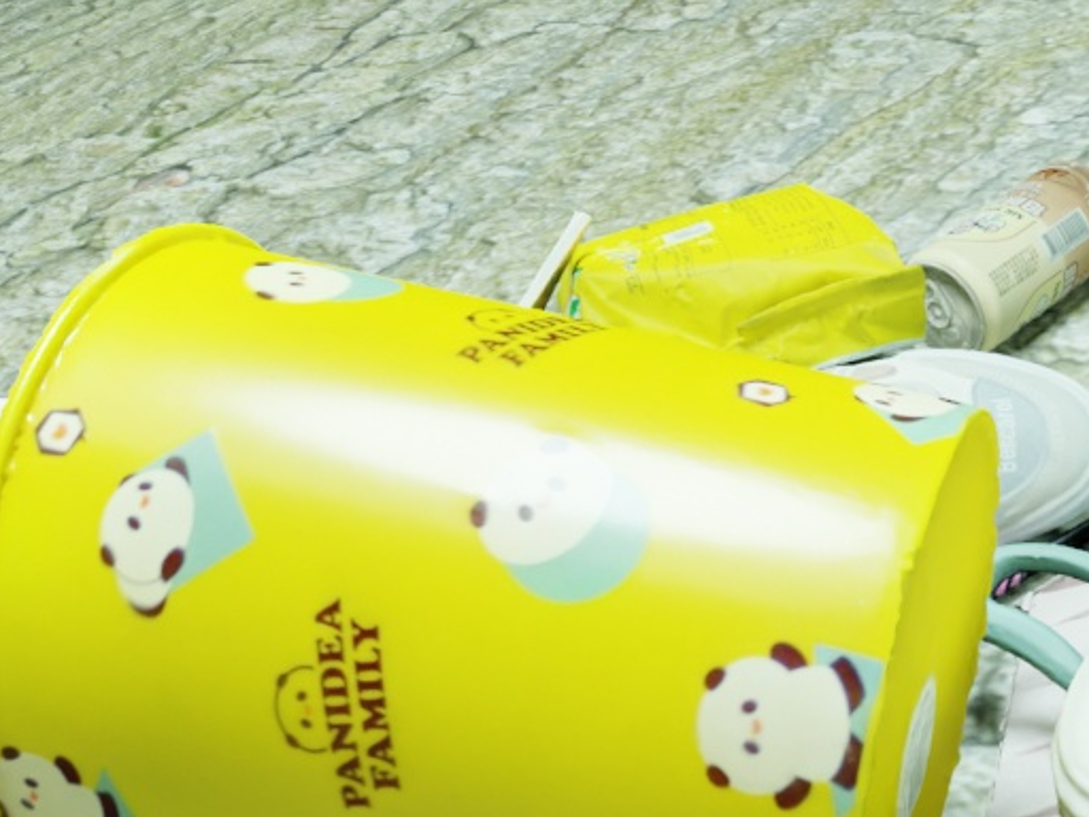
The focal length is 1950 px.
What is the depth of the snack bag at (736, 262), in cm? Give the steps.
Opposite edges: (573, 248), (924, 325)
Actual size ≈ 17.2 cm
Size in the image = √((924 − 573)² + (325 − 248)²) = 359 px
Distance from the camera = focal length × actual size ÷ size in the image = 1950 × 17.2 ÷ 359 = 93.4 cm
